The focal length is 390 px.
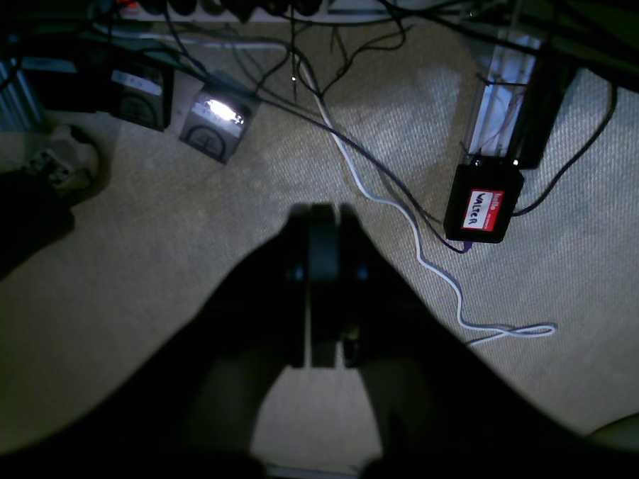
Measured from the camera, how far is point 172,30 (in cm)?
58.6

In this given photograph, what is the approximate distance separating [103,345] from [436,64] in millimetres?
1027

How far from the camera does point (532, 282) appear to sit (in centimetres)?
72.1

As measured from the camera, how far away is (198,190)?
28.81 inches

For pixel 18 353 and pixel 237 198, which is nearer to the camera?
pixel 237 198

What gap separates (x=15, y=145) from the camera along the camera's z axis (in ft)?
2.266

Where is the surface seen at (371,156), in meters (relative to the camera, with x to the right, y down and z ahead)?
(0.088, -0.140, 0.658)

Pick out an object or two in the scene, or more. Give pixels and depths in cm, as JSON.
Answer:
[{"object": "labelled black box", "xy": [481, 210], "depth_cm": 61.1}]

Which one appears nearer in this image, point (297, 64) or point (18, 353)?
point (297, 64)

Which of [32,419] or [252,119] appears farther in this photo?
[32,419]

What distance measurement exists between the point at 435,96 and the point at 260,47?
27.5 centimetres

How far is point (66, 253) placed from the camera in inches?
33.66

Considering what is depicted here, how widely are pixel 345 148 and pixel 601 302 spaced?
56.7cm

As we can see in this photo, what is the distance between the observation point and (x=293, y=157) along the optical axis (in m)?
0.671

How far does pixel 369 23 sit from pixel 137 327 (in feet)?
2.794

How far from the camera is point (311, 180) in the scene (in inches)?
27.21

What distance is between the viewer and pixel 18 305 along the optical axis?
96.9cm

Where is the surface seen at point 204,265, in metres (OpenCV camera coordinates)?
(-0.247, 0.056, 0.826)
